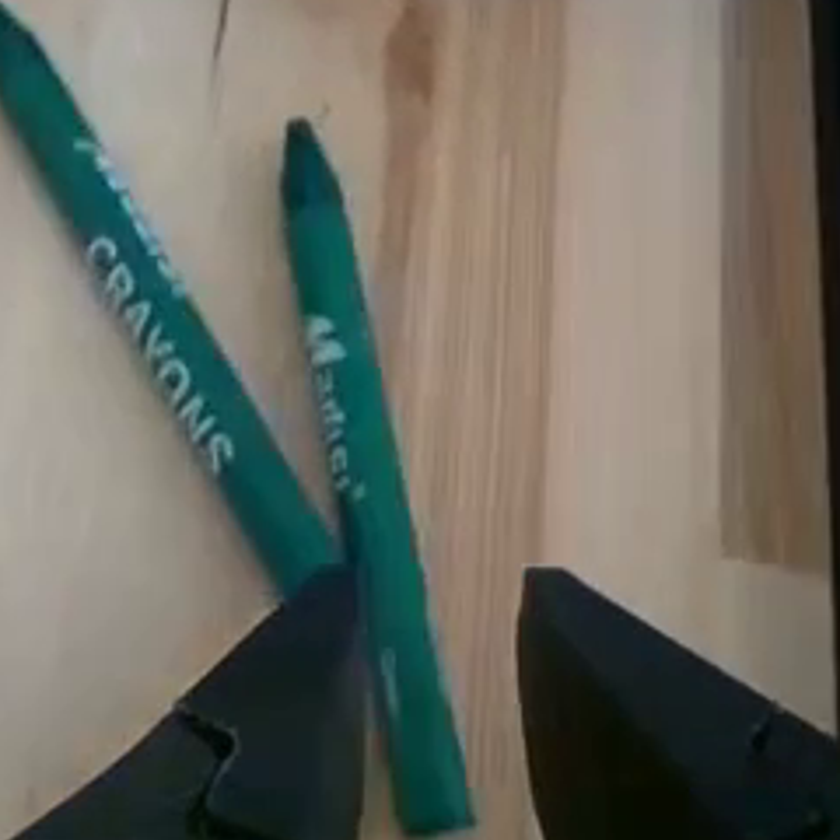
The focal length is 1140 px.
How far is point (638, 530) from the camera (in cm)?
14.4
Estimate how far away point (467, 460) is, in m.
0.14
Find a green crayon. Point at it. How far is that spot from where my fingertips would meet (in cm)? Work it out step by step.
Where the fingertips would meet: pixel (454, 609), depth ≈ 10.9 cm
Green crayon: pixel (327, 271), depth ≈ 14.0 cm
Forward = object depth − fingertip depth = 14.0 − 10.9 = 3.1 cm
Right of the fingertips ≈ -1.3 cm
Down from the fingertips ≈ -3.6 cm
Straight-line distance = √(forward² + right² + down²) = √(3.1² + (-1.3)² + (-3.6)²) = 4.9 cm
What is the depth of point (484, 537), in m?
0.14
